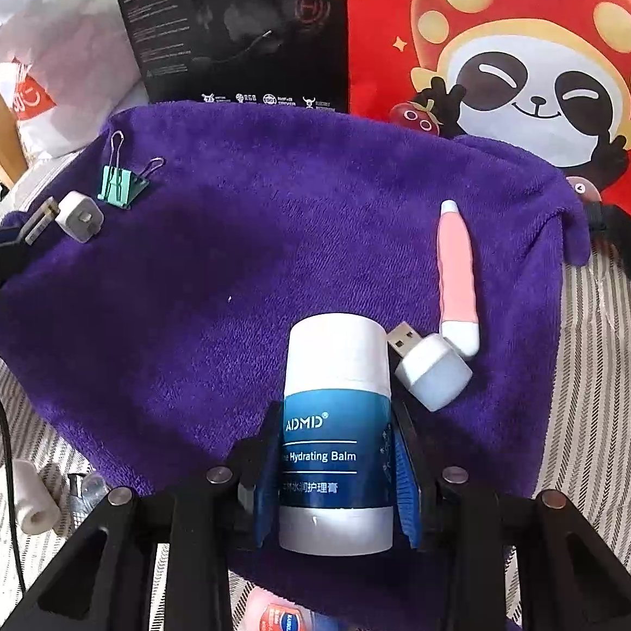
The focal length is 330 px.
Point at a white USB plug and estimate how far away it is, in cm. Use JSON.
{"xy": [431, 370], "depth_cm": 11.3}
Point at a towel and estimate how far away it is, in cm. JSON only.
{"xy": [144, 338], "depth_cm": 14.5}
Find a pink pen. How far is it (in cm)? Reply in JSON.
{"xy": [458, 324], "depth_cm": 13.0}
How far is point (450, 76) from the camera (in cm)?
14.0
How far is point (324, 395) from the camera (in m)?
0.096
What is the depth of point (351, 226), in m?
0.169
